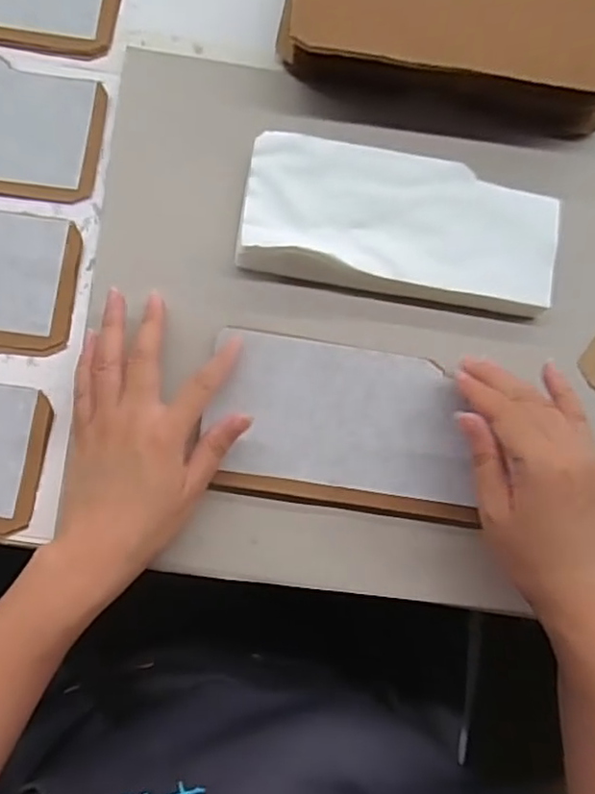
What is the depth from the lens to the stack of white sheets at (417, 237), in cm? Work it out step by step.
Opposite edges: (242, 196), (556, 253)
Actual size across the view ≈ 21.9 cm
Size in pixels = sqrt((556 - 242)^2 + (253 - 196)^2) = 319 px
Focal length ≈ 650 px
Distance = focal length * actual size / size in pixels = 650 * 21.9 / 319 = 44.6 cm
